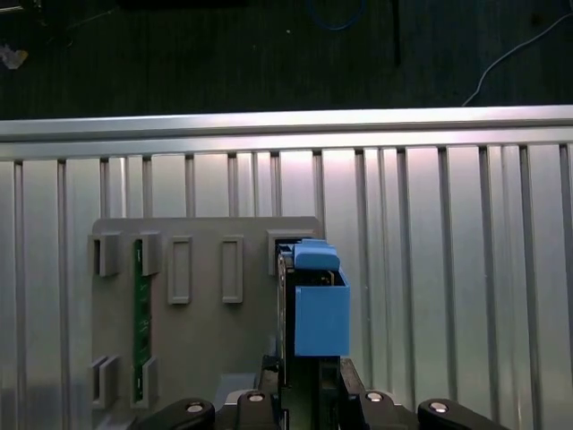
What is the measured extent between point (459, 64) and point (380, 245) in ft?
3.697

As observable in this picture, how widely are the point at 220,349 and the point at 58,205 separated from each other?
20.0cm

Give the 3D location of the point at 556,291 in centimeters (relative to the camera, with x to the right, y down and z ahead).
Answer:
(25.7, 6.9, 33.4)

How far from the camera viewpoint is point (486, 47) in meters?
1.192

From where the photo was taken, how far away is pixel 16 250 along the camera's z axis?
32.2cm

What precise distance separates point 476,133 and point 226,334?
0.986 feet

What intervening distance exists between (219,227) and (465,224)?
0.754 feet

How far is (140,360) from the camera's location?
11.66 inches

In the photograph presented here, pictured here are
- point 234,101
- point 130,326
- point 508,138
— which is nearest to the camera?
point 130,326

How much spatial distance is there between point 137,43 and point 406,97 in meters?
0.904

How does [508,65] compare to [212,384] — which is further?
[508,65]

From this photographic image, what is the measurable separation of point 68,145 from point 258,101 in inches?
35.05

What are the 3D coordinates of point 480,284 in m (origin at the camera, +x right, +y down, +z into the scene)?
(0.183, 0.062, 0.333)

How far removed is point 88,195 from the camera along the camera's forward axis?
1.064ft

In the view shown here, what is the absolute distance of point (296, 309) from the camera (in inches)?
4.94

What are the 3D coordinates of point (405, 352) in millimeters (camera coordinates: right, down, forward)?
(110, 124, 329)

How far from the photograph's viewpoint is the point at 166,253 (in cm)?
31.3

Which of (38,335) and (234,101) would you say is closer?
(38,335)

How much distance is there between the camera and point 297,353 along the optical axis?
0.409ft

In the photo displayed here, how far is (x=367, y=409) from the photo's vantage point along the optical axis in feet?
0.332

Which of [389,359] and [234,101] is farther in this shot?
[234,101]

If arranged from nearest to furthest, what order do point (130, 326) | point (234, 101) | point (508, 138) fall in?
point (130, 326) → point (508, 138) → point (234, 101)

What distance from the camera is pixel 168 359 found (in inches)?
12.41
